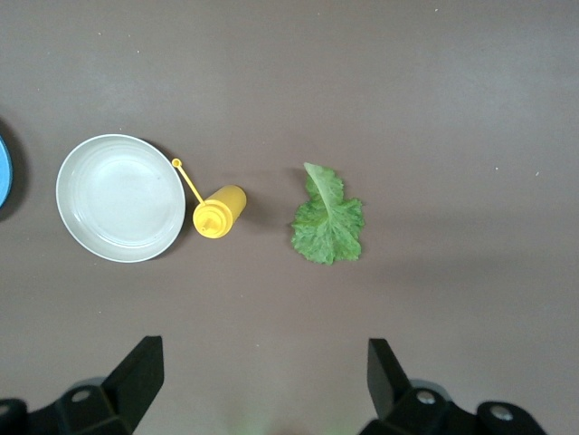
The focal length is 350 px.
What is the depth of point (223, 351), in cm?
61.1
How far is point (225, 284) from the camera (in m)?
0.584
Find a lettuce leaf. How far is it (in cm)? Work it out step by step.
Pixel: (327, 220)
Edges: (321, 262), (339, 177)
Size in pixels = √((339 - 321)² + (262 - 177)²) = 87 px
Actual size ≈ 13.9 cm
Depth = focal length × actual size / size in pixels = 350 × 13.9 / 87 = 55.9 cm
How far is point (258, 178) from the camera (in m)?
0.546
